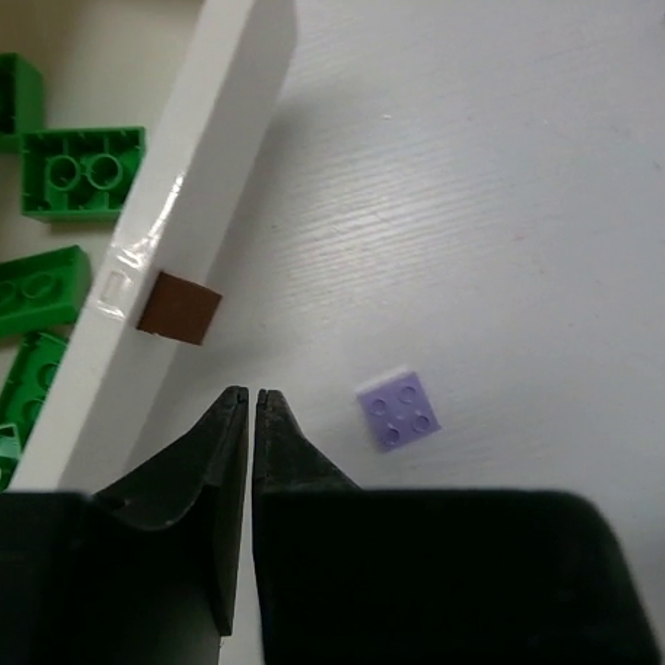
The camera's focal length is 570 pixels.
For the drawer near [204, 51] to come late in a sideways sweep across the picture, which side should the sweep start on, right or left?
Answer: Right
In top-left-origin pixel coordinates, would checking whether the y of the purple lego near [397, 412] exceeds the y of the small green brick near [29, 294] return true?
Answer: Yes
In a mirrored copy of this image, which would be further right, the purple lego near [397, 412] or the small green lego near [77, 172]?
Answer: The small green lego
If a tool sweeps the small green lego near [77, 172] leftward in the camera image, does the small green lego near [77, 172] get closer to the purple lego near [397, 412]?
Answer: No
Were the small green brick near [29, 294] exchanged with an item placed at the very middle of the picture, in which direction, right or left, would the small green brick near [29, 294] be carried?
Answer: Right
